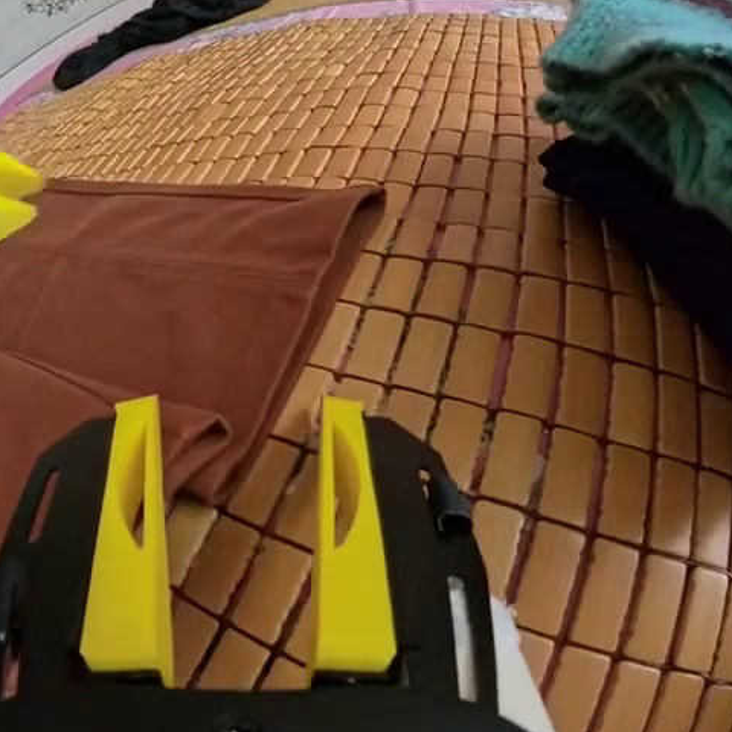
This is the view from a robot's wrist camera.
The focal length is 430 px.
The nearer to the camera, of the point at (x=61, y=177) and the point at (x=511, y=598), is the point at (x=511, y=598).
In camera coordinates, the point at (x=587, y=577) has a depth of 135 millimeters.
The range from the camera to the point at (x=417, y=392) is 183 millimeters.
